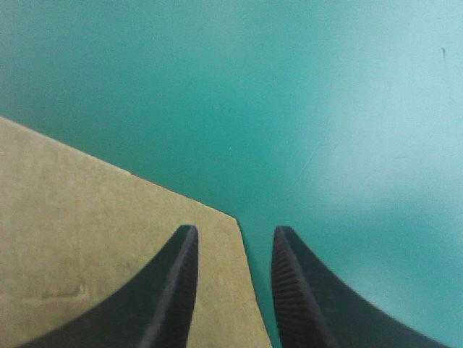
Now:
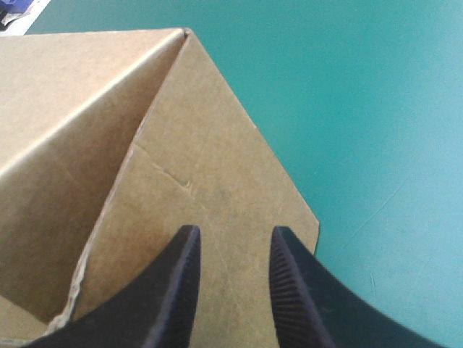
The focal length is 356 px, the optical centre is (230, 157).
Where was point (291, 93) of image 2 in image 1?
[195, 55]
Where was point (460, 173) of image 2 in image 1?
[364, 145]
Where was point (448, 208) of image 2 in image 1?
[353, 184]
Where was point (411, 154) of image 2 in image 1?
[317, 125]
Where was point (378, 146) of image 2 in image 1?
[286, 117]
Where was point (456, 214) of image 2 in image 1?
[360, 189]
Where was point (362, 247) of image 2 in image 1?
hidden
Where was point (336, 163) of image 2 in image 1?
[247, 140]
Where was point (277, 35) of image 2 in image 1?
out of view
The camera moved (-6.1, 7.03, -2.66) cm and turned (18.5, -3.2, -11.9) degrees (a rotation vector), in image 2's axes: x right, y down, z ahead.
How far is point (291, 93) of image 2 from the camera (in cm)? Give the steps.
Same point in image 1: (195, 55)
Lens distortion: small
Corrected for the turn = (195, 55) rotated by (-18.5, 3.2, 11.9) degrees = (225, 169)
Parallax in y = 169 − 93 = 76 px
Pixels from centre = 169 − 157 = 12 px
Depth = (focal length × move down − pixels from centre × move ahead) ÷ parallax = (356 × 7.03 − 12 × (-2.66)) ÷ 76 = (2502.68 − (-31.92)) ÷ 76 = 2534.6 ÷ 76 = 33.4 cm
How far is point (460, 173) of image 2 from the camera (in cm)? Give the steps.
Same point in image 1: (364, 145)
Lens distortion: small
Corrected for the turn = (364, 145) rotated by (-18.5, 3.2, 11.9) degrees = (383, 296)
Parallax in y = 296 − 173 = 123 px
Pixels from centre = 296 − 157 = 139 px
Depth = (focal length × move down − pixels from centre × move ahead) ÷ parallax = (356 × 7.03 − 139 × (-2.66)) ÷ 123 = (2502.68 − (-369.74)) ÷ 123 = 2872.42 ÷ 123 = 23.4 cm
